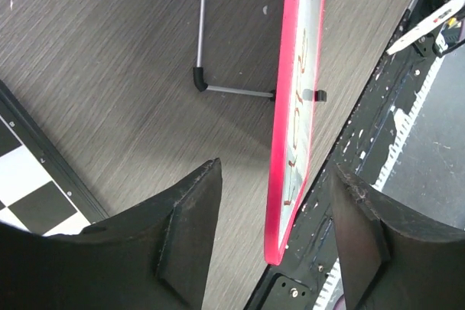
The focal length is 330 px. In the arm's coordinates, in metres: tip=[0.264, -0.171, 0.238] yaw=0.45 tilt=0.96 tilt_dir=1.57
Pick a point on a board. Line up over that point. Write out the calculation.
Board: pixel (21, 189)
Spot straight below the gripper: (274, 167)
Offset right in the image ≈ -0.114 m
Offset up in the image ≈ -0.036 m
Image right, in the arm's axes = (cos(yaw), sin(yaw)) = (cos(0.45), sin(0.45)) = (0.900, 0.435)
Image up, in the arm's axes = (-sin(yaw), cos(yaw)) = (-0.435, 0.900)
Move = offset right × image right + offset up × image up = -0.114 × (0.900, 0.435) + (-0.036) × (-0.435, 0.900) = (-0.087, -0.082) m
Target = tip + move = (0.264, -0.171) + (-0.087, -0.082) = (0.177, -0.253) m
Length of the move = √((-0.087)² + (-0.082)²) = 0.120 m
Lined up before moving (within 0.02 m)? 0.120 ≥ 0.02, so no
